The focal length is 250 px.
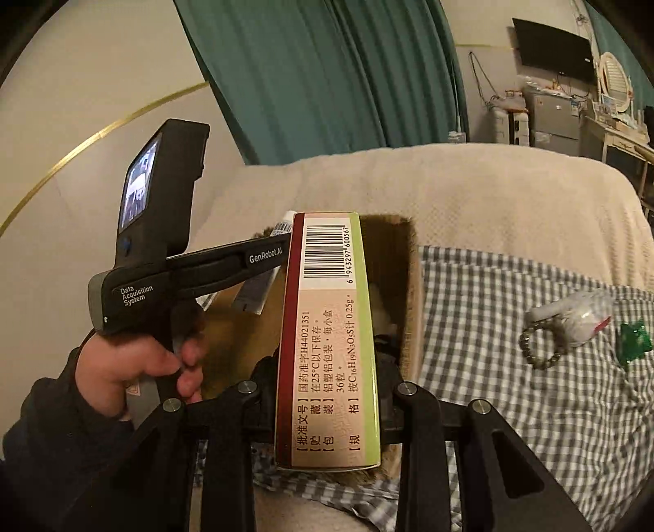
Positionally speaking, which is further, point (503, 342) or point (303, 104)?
point (303, 104)

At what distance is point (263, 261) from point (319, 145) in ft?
4.913

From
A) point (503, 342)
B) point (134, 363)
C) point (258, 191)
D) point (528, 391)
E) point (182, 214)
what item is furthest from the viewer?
point (258, 191)

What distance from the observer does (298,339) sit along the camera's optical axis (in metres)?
0.085

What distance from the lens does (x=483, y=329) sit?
29.4 cm

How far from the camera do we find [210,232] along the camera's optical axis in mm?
688

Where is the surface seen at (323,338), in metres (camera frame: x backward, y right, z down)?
(-0.085, -0.001, 0.022)

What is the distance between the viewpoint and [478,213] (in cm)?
38.7

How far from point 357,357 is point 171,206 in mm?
119

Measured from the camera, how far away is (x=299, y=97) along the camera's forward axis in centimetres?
119.6

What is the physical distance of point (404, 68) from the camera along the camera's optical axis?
1504mm

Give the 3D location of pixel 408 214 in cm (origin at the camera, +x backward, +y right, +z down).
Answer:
(-45.2, 15.5, -11.2)

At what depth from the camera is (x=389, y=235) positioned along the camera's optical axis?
30.1 cm

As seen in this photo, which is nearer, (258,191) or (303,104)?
(258,191)

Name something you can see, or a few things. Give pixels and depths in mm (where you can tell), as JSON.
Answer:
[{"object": "open brown cardboard carton", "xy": [413, 286]}, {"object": "tall pink-and-green cardboard medicine box", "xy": [327, 339], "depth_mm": 84}]

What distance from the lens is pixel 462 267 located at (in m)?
0.366

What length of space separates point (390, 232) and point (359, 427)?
259 mm

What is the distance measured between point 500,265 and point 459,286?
0.082 meters
